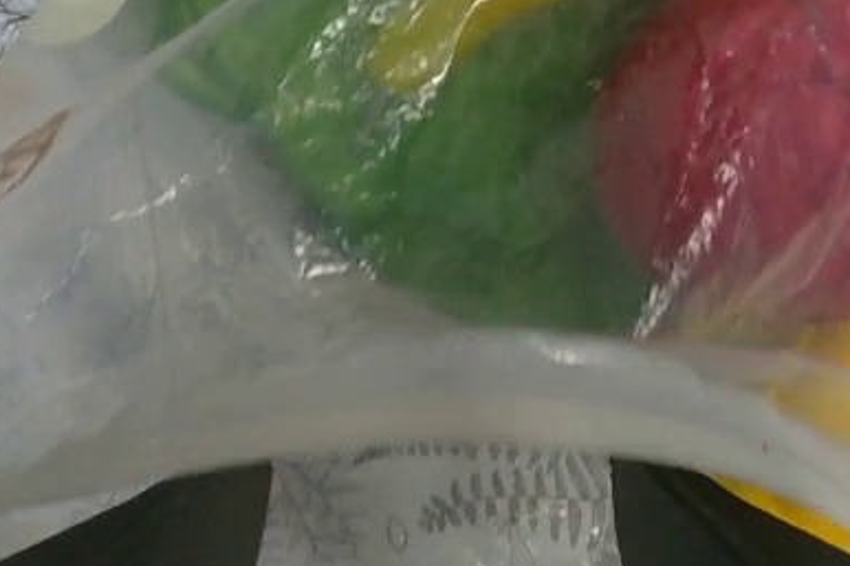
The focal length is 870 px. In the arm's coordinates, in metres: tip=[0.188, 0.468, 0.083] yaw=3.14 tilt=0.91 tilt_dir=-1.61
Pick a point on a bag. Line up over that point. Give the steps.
Bag: pixel (657, 133)
Spot straight below the gripper: (429, 429)
Gap right in the picture ≈ 0.034 m
Gap up in the picture ≈ 0.052 m
Picture right, in the arm's axes = (cos(yaw), sin(yaw)) = (cos(3.14), sin(3.14)) = (-1.000, 0.002)
Picture up, in the arm's axes = (-sin(yaw), cos(yaw)) = (-0.002, -1.000)
Move = gap right · picture right + gap up · picture up = 0.034 · (-1.000, 0.002) + 0.052 · (-0.002, -1.000) = (-0.034, -0.052) m
Target = tip + move = (0.188, 0.468) + (-0.034, -0.052) = (0.154, 0.416) m
Distance to move = √((-0.034)² + (-0.052)²) = 0.062 m
Lined up to begin with (within 0.02 m)? 0.062 ≥ 0.02, so no
